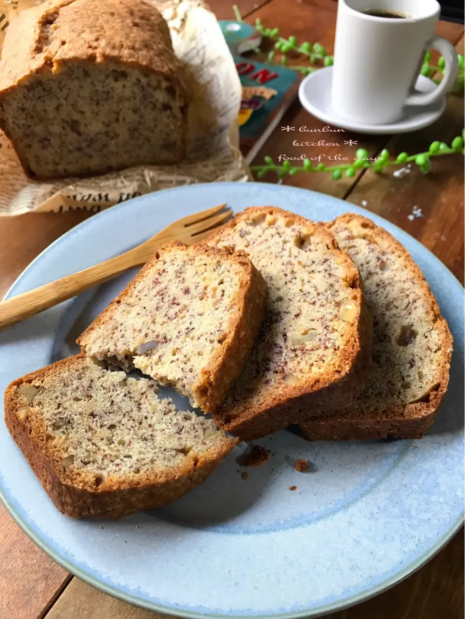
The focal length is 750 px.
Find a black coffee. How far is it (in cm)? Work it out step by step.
Position in the image: (387, 13)
Edge pixels: (363, 11), (411, 16)
Apparent size = sqrt((411 - 363)^2 + (16 - 11)^2) = 48 px
Real size ≈ 3.7 cm
Depth = focal length * real size / apparent size = 750 * 3.7 / 48 = 57.8 cm
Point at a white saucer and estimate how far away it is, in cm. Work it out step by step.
Position in the image: (326, 111)
Edge pixels: (298, 97), (438, 116)
Apparent size = sqrt((438 - 298)^2 + (116 - 97)^2) = 141 px
Real size ≈ 11.7 cm
Depth = focal length * real size / apparent size = 750 * 11.7 / 141 = 62.2 cm
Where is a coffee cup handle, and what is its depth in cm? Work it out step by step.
Position in the image: (447, 76)
Edge pixels: (426, 104), (449, 43)
Apparent size = sqrt((449 - 426)^2 + (104 - 43)^2) = 65 px
Real size ≈ 5.2 cm
Depth = focal length * real size / apparent size = 750 * 5.2 / 65 = 60.0 cm
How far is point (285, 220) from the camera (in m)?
0.526
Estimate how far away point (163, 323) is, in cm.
48.8
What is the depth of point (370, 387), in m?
0.465
